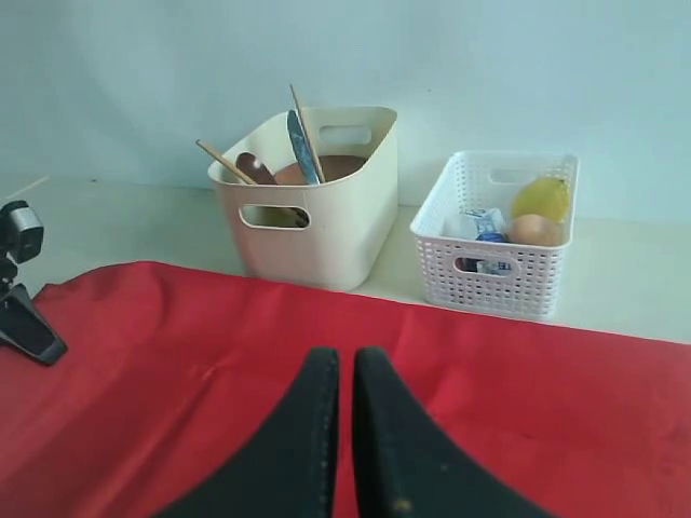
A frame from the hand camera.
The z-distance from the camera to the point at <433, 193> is 58.7cm.
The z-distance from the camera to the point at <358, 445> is 10.5cm.
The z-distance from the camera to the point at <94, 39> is 82.0cm.
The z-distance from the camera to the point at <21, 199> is 94.3cm.
